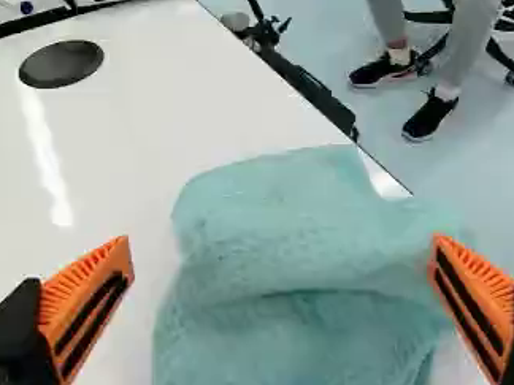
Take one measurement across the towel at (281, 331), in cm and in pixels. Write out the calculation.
Actual span ≈ 14.5 cm
Edge pixels: (157, 311), (431, 356)
Span in pixels = √((431 − 157)² + (356 − 311)²) = 278 px
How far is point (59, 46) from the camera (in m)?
0.440
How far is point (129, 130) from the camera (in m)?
0.350
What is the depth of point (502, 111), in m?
1.503
